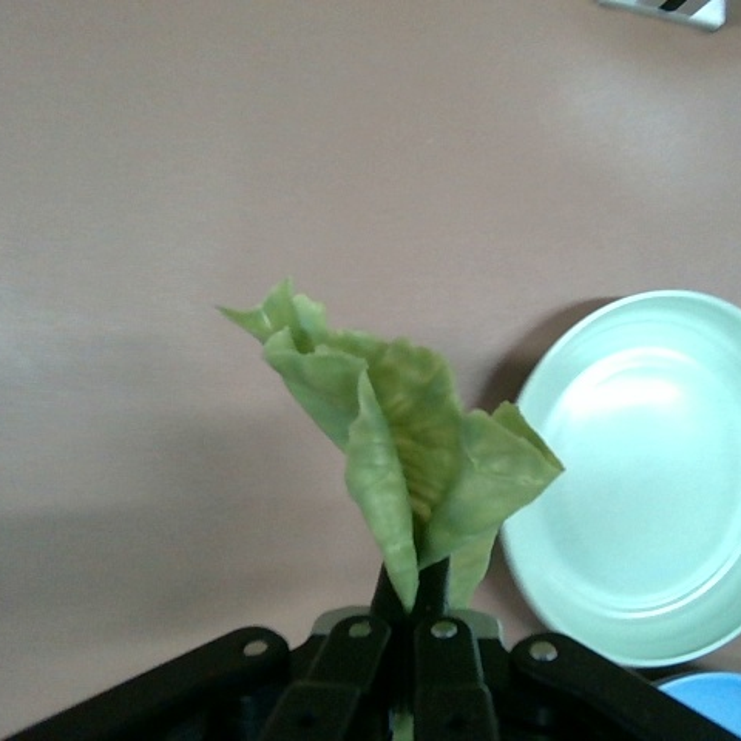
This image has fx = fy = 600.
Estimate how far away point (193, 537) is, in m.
0.27
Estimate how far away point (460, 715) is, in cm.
8.7
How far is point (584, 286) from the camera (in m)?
0.33
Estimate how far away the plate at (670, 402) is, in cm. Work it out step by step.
Actual span ≈ 20.0 cm
Edge pixels: (641, 666), (686, 292)
Apparent span = √((686 - 641)² + (666 - 292)²) = 377 px
Distance = focal length · actual span / apparent span = 600 · 20.0 / 377 = 31.8 cm
